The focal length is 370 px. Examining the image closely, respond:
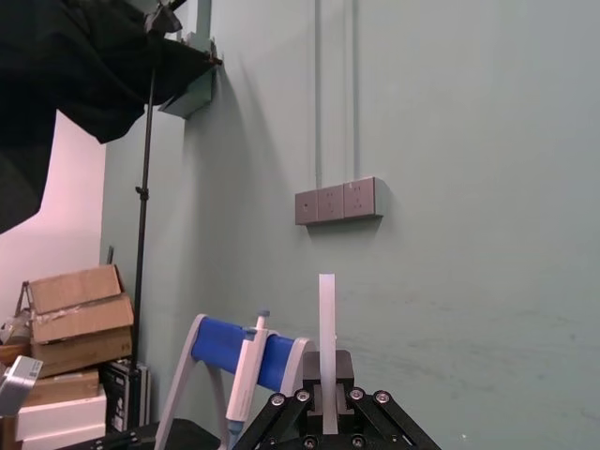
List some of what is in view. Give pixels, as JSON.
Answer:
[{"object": "stirring rod", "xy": [327, 320]}]

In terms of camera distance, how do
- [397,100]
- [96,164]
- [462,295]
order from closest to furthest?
[462,295] < [397,100] < [96,164]

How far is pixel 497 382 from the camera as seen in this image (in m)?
0.641

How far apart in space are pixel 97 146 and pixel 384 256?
2.349 metres

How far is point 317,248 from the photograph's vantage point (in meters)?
0.982

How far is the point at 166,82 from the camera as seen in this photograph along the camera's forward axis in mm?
1209

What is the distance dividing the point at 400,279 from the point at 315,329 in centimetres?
28.9

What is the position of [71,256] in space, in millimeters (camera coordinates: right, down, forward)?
(-1478, 162, 2334)

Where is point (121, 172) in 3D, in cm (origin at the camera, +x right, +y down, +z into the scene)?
(-111.1, -35.9, 223.8)

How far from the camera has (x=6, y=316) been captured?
211.6 centimetres

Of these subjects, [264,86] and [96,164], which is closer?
[264,86]

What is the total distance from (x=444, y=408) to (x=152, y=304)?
143.4cm

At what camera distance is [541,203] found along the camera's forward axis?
616mm

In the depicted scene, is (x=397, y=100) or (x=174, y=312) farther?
(x=174, y=312)

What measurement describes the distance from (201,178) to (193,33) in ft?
1.886

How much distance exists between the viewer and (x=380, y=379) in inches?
31.91

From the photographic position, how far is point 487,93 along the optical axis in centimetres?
69.6

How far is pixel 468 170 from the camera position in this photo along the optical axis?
70.9cm
